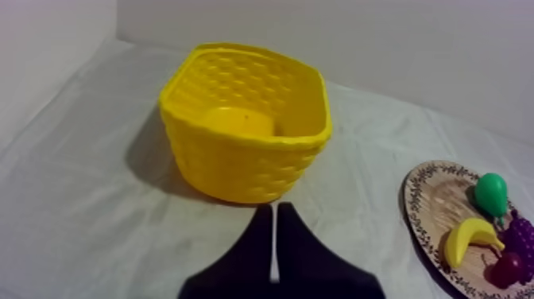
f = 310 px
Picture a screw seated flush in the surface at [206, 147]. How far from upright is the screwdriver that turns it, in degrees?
82

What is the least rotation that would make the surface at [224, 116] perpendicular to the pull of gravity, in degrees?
9

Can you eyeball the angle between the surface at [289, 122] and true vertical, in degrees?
16

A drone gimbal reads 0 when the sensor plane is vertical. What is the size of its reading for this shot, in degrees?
38

